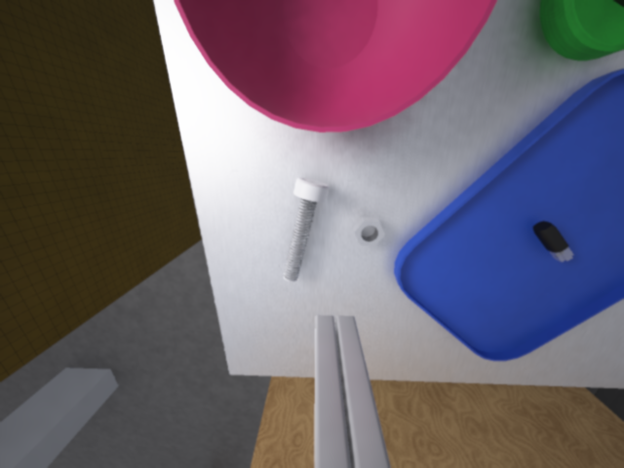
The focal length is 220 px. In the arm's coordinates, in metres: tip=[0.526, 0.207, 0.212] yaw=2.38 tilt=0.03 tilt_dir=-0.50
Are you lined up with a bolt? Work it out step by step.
Bolt: at (303, 222)
Where the gripper would land: (327, 233)
Offset right in the picture ≈ -0.024 m
Offset up in the picture ≈ 0.018 m
Picture right, in the arm's axes = (cos(yaw), sin(yaw)) = (cos(2.38), sin(2.38)) = (-0.724, 0.690)
Picture up, in the arm's axes = (-sin(yaw), cos(yaw)) = (-0.690, -0.724)
Move = offset right · picture right + offset up · picture up = -0.024 · (-0.724, 0.690) + 0.018 · (-0.690, -0.724) = (0.005, -0.030) m
Goal = tip + move = (0.526, 0.207) + (0.005, -0.030) = (0.531, 0.177) m
Distance to move = √(0.005² + (-0.030)²) = 0.030 m
Lined up (within 0.02 m)? 0.030 ≥ 0.02, so no
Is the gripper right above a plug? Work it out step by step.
Plug: at (553, 241)
Where the gripper would land: (327, 233)
Offset right in the picture ≈ 0.207 m
Offset up in the picture ≈ 0.004 m
Picture right, in the arm's axes = (cos(yaw), sin(yaw)) = (cos(2.38), sin(2.38)) = (-0.724, 0.690)
Picture up, in the arm's axes = (-sin(yaw), cos(yaw)) = (-0.690, -0.724)
Move = offset right · picture right + offset up · picture up = 0.207 · (-0.724, 0.690) + 0.004 · (-0.690, -0.724) = (-0.153, 0.140) m
Goal = tip + move = (0.526, 0.207) + (-0.153, 0.140) = (0.373, 0.347) m
Distance to move = √((-0.153)² + 0.140²) = 0.207 m
Lined up (within 0.02 m)? 0.207 ≥ 0.02, so no
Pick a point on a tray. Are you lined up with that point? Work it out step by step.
Tray: at (500, 248)
Where the gripper would land: (327, 233)
Offset right in the picture ≈ 0.175 m
Offset up in the picture ≈ -0.011 m
Picture right, in the arm's axes = (cos(yaw), sin(yaw)) = (cos(2.38), sin(2.38)) = (-0.724, 0.690)
Picture up, in the arm's axes = (-sin(yaw), cos(yaw)) = (-0.690, -0.724)
Move = offset right · picture right + offset up · picture up = 0.175 · (-0.724, 0.690) + (-0.011) · (-0.690, -0.724) = (-0.119, 0.129) m
Goal = tip + move = (0.526, 0.207) + (-0.119, 0.129) = (0.407, 0.336) m
Distance to move = √((-0.119)² + 0.129²) = 0.176 m
Lined up (within 0.02 m)? 0.176 ≥ 0.02, so no
